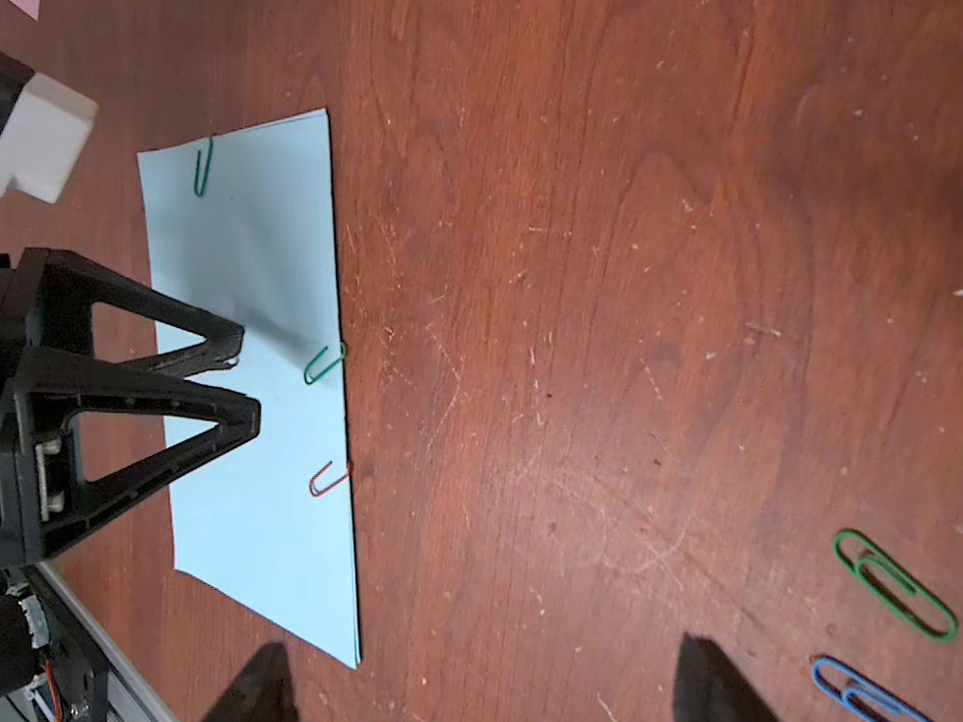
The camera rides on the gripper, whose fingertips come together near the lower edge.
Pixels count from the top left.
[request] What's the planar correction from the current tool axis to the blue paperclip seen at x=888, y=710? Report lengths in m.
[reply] Right: 0.091 metres, down: 0.059 metres
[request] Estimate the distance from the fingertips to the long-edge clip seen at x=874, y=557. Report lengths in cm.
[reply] 10.4 centimetres
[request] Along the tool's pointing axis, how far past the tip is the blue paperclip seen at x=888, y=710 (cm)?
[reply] 3.6 centimetres
